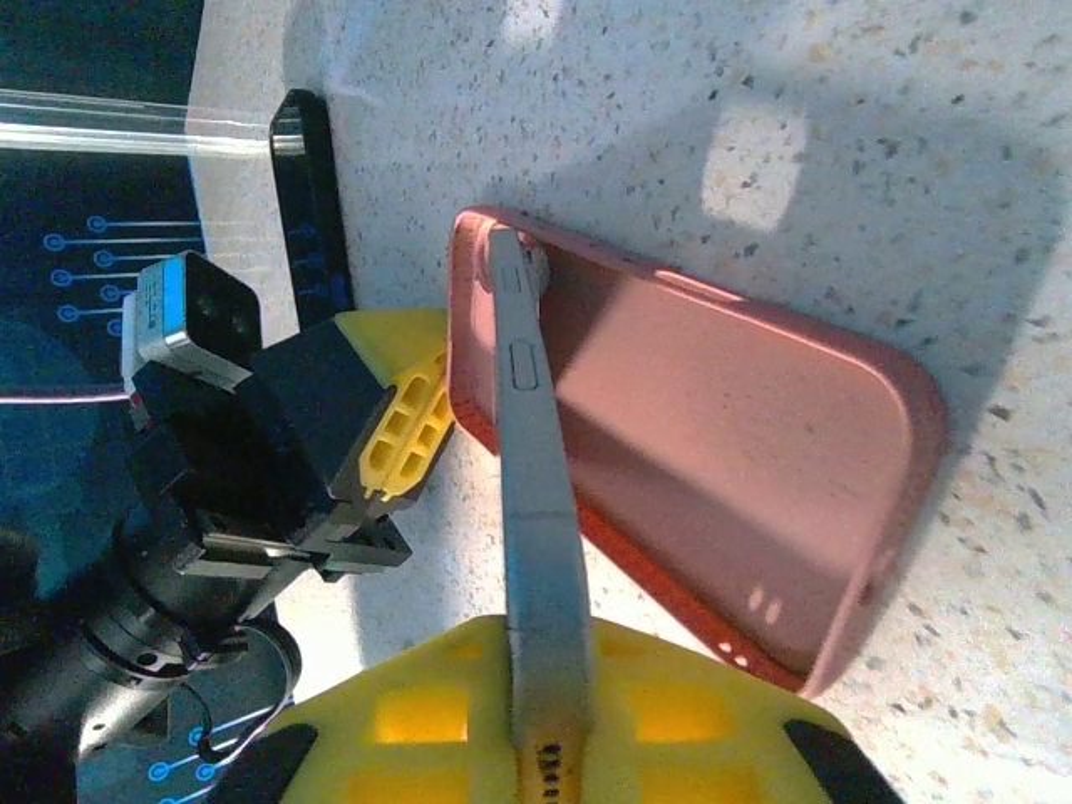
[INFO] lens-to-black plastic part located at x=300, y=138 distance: 32 centimeters.
